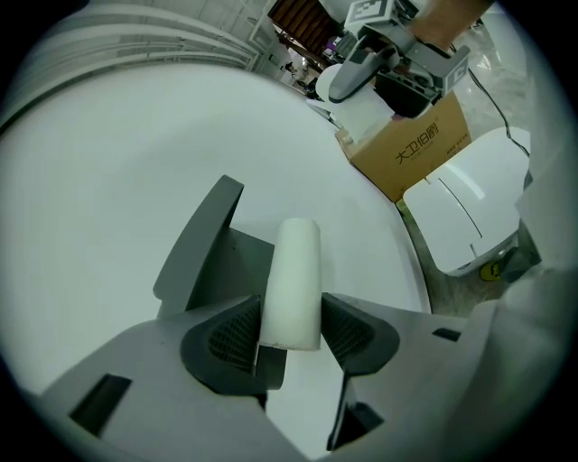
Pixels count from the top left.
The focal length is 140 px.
In this image, the depth of the spot at (275,150) is roughly 356 mm.
From the spot at (384,258) to the spot at (265,138) it is 546 mm.
The distance from the camera to the spot at (400,259) comes out to 495 mm.
Looking through the camera, the spot at (209,185) is about 197 mm away.
From where the picture was taken, the spot at (233,266) is about 162 mm away.
